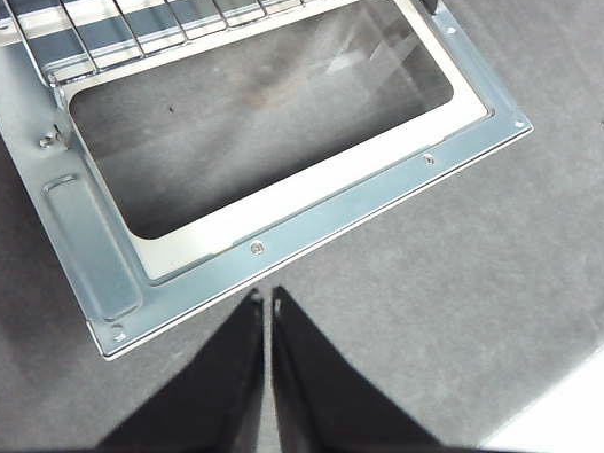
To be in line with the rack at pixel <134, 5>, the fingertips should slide 2.9 inches left.
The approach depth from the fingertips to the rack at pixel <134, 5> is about 7.4 inches.
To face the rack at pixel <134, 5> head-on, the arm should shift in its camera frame up.
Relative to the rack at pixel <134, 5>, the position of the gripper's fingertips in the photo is lower.
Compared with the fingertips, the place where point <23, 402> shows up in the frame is lower.
